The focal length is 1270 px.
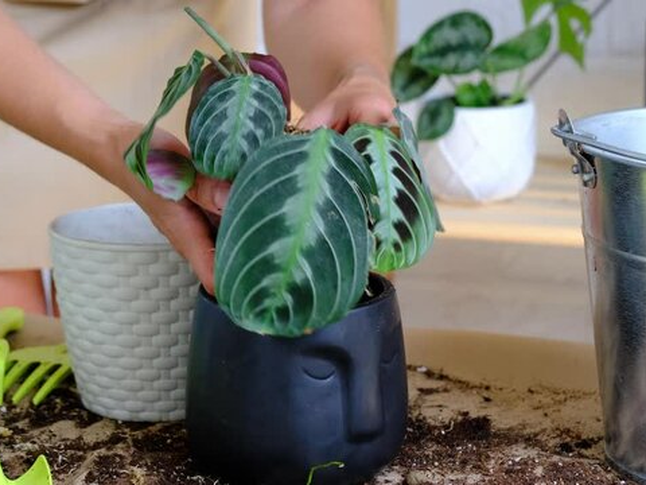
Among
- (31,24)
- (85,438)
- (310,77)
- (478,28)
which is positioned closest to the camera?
(85,438)

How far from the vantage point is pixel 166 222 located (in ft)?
2.64

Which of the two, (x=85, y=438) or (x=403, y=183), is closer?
(x=403, y=183)

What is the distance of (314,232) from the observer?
0.66 m

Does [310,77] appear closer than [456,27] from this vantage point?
Yes

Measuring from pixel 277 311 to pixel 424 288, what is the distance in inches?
54.8

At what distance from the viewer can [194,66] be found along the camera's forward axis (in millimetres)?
754

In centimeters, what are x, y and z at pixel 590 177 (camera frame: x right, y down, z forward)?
(17, -4, 81)

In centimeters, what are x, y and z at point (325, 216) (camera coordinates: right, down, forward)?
(0, -1, 66)

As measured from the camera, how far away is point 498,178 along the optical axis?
2204 millimetres

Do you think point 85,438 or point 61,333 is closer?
point 85,438

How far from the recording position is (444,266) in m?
2.09

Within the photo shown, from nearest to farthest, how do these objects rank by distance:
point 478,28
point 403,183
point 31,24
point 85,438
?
point 403,183 → point 85,438 → point 31,24 → point 478,28

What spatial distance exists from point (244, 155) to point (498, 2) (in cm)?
188

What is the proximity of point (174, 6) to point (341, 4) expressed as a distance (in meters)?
0.36

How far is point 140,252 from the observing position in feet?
2.93

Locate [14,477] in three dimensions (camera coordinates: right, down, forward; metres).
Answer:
(-0.20, 0.16, 0.84)

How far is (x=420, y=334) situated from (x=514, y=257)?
1020mm

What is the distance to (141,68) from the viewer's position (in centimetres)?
141

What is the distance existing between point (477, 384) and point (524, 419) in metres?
0.07

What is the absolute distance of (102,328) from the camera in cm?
91

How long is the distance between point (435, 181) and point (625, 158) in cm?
146

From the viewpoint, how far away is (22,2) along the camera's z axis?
138 cm
